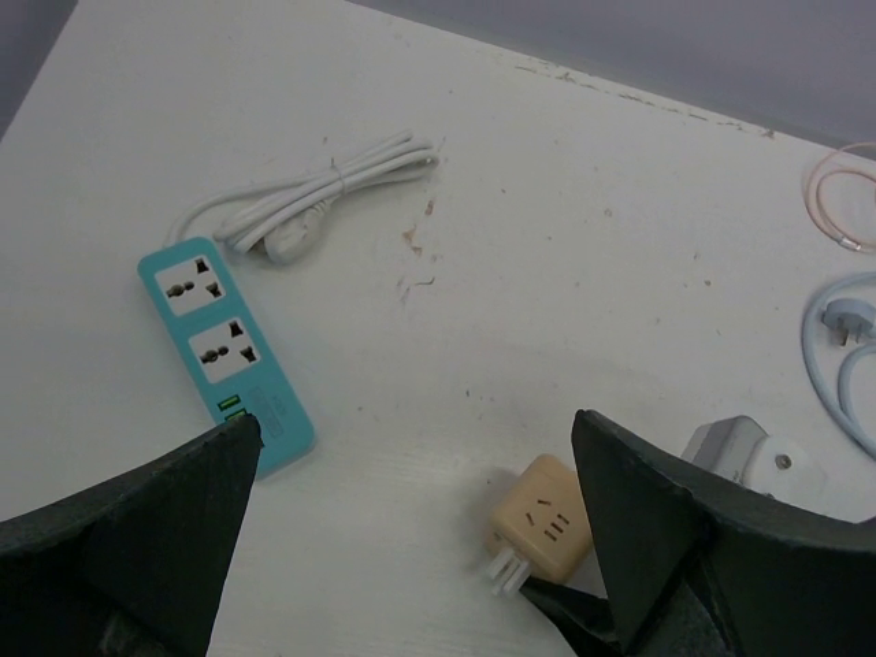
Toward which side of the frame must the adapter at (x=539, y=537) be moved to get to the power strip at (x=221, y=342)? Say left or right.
Left.
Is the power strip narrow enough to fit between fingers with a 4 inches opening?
Yes.
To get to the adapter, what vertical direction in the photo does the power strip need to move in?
Down.
